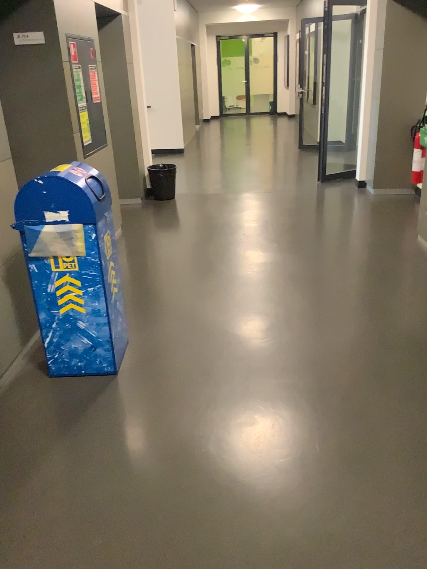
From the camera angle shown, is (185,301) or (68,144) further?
(68,144)

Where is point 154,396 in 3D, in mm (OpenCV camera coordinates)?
(-293, 560, 2485)

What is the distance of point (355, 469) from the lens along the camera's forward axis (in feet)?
6.49

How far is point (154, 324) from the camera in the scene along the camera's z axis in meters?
3.21

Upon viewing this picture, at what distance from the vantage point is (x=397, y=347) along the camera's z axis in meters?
2.82

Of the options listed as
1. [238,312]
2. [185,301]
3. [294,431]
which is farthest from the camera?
[185,301]

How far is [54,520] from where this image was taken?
1.81 meters

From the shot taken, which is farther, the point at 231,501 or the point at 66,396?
the point at 66,396

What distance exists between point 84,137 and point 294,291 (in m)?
2.14

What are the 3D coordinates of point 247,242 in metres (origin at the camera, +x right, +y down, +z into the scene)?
(0.32, -0.38, 4.56)

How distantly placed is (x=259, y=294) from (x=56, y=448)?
71.7 inches

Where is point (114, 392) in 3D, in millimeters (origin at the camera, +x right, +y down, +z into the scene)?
(-502, 548, 2538)

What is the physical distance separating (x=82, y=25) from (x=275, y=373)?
9.78 ft

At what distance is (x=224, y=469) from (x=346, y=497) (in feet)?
1.56

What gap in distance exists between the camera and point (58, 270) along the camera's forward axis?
241 centimetres

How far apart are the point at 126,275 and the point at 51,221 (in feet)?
5.59

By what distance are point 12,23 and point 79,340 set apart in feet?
7.75

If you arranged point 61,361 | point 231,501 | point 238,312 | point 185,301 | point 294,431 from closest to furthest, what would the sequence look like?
point 231,501
point 294,431
point 61,361
point 238,312
point 185,301

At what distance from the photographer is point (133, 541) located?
1719 mm

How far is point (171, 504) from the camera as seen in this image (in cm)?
186

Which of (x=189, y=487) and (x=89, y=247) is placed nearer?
(x=189, y=487)

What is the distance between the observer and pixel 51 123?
3730mm

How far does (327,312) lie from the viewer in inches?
127
